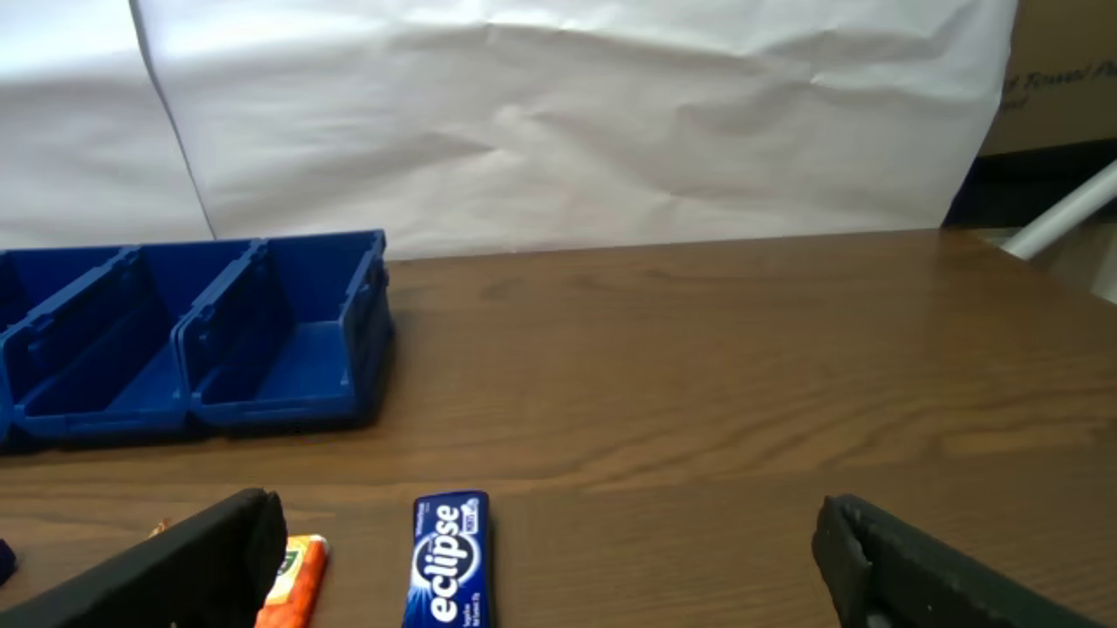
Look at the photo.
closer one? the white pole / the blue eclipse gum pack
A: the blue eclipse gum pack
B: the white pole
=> A
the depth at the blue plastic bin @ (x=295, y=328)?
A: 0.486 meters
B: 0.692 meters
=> A
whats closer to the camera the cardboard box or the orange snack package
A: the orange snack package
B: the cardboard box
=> A
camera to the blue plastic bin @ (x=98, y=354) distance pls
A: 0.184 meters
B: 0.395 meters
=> B
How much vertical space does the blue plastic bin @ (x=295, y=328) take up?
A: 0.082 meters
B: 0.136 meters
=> A
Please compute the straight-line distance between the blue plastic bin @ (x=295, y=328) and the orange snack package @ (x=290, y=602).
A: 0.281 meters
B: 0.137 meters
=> A
